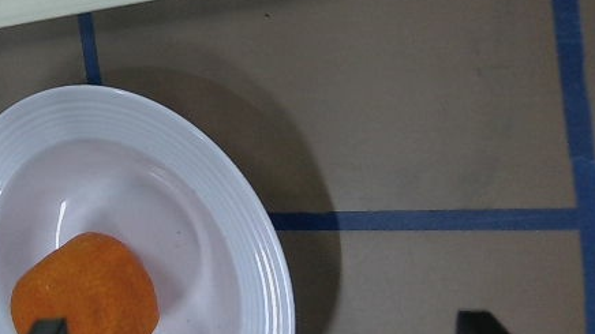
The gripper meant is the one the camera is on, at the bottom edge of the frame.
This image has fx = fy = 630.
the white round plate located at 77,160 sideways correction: left by 88 millimeters
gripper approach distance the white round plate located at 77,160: 194 millimeters
